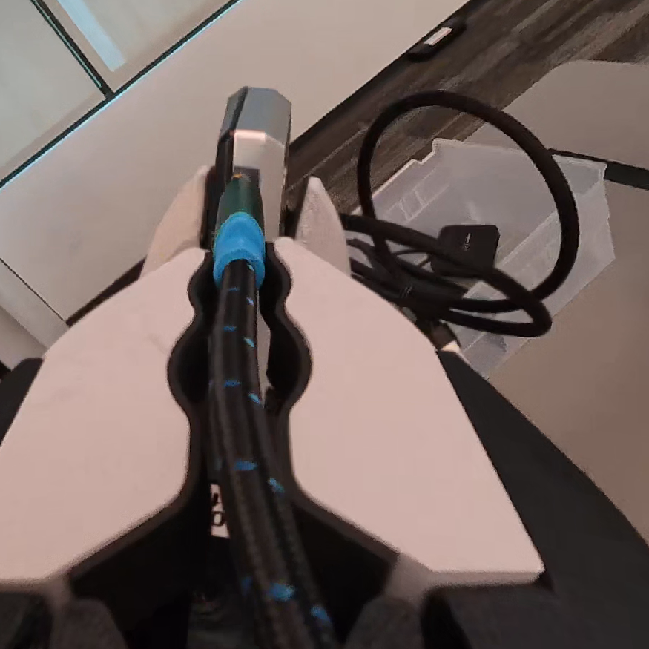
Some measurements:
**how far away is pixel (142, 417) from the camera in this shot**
around 8.2 centimeters

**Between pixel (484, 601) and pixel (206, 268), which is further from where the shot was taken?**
pixel (206, 268)

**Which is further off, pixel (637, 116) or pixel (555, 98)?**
pixel (555, 98)

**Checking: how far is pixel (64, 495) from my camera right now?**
around 7.0 centimeters

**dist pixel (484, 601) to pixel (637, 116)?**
around 75.4 centimeters

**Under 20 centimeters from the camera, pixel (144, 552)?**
yes

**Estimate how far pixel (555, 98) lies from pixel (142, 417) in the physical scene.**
around 84.5 centimeters

